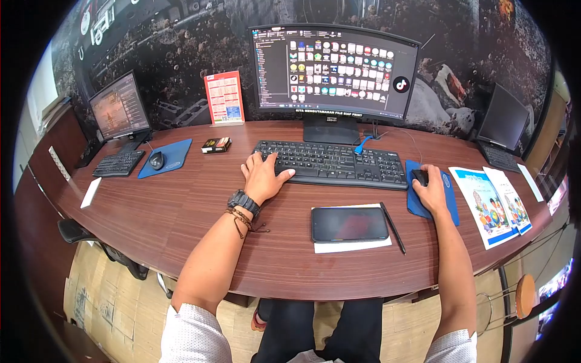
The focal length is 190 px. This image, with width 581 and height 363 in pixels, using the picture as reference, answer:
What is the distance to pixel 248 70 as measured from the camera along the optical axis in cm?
57.0

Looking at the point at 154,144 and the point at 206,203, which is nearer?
the point at 206,203

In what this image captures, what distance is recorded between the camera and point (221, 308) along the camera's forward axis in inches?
32.25

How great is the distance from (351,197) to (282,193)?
16.4 cm

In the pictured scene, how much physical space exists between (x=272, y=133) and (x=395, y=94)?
1.423 ft

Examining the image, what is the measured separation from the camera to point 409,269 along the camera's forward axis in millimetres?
295

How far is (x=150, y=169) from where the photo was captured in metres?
0.499

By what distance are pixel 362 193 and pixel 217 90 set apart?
25.11 inches

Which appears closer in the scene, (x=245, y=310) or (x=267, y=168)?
(x=267, y=168)

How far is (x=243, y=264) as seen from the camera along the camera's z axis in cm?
32.2

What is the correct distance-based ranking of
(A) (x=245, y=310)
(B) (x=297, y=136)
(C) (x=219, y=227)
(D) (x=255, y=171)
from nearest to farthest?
(C) (x=219, y=227), (D) (x=255, y=171), (B) (x=297, y=136), (A) (x=245, y=310)

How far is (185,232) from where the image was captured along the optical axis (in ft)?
1.201

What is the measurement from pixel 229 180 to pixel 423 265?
1.683ft

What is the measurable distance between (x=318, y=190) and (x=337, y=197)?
47mm

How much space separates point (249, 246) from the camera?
34.7 centimetres

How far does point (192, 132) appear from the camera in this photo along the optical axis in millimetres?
673

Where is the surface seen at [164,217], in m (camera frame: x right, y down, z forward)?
(-0.350, 0.092, 0.385)

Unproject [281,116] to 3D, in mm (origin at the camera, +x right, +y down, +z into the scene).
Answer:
(-69, -264, 713)

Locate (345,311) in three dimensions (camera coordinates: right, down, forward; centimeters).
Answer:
(15.7, 43.5, 50.3)

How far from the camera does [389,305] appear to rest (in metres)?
0.827

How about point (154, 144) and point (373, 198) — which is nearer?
point (373, 198)

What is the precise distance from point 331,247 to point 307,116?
51.9 centimetres

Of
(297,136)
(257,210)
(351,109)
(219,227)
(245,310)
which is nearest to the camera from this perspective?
(219,227)
